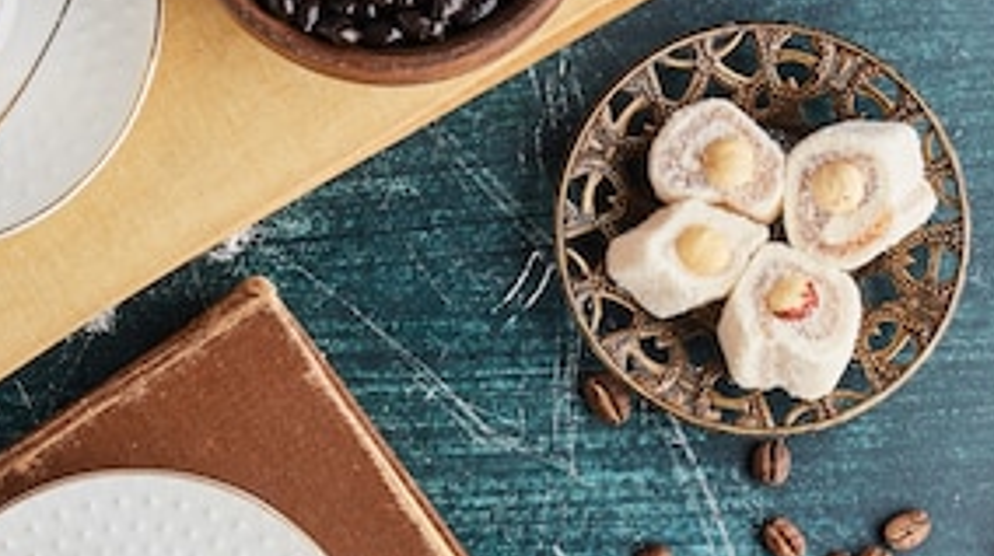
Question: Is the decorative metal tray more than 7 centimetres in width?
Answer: yes

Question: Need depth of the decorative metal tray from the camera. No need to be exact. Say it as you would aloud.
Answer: ninety-three centimetres

